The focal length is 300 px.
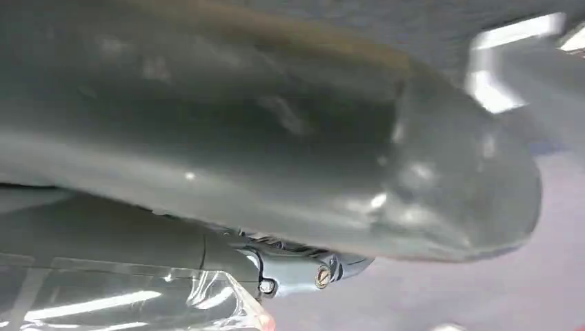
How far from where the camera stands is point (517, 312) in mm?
2051

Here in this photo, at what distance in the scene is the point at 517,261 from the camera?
5.740 ft

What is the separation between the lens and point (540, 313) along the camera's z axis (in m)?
2.086

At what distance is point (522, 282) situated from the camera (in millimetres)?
1872
